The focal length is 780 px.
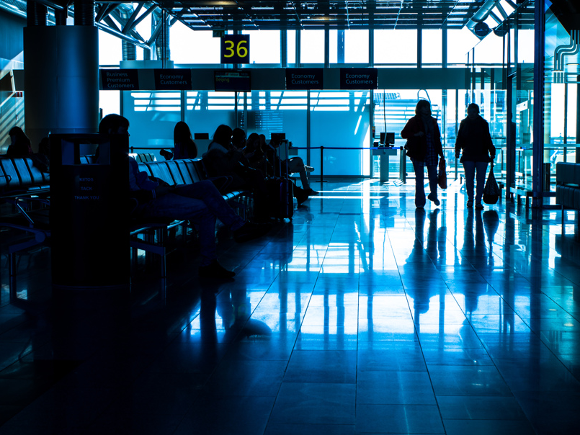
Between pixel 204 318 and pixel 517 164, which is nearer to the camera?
pixel 204 318

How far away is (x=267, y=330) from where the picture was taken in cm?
412

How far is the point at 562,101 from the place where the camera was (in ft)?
41.6

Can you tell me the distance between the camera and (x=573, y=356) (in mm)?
3572

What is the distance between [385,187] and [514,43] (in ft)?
18.2

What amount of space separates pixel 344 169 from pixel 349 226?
48.2 ft

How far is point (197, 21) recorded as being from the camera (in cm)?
2172

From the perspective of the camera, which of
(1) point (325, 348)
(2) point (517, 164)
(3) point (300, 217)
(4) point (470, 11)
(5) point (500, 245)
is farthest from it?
(4) point (470, 11)

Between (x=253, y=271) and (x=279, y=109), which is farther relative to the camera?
(x=279, y=109)

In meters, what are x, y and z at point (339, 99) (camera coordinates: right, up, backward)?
(1.56, 3.70, -24.54)

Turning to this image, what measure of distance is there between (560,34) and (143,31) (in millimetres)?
15323

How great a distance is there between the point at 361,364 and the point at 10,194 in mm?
6833

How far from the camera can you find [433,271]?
6122 millimetres

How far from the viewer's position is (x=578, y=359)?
3512mm

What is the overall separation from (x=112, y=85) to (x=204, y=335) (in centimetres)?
1988

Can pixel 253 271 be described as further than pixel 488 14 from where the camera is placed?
No

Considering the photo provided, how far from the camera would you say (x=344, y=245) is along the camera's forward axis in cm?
779

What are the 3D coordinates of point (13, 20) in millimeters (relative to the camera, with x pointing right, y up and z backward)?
(-8182, 5827, -23179)

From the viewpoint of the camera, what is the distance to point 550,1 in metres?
12.4

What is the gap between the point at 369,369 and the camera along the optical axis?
3.35 metres

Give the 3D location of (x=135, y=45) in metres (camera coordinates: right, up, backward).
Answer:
(-4.92, 5.46, -24.87)

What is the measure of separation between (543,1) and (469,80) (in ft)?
18.9

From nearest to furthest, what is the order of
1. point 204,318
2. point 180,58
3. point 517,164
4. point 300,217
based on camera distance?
point 204,318
point 300,217
point 517,164
point 180,58
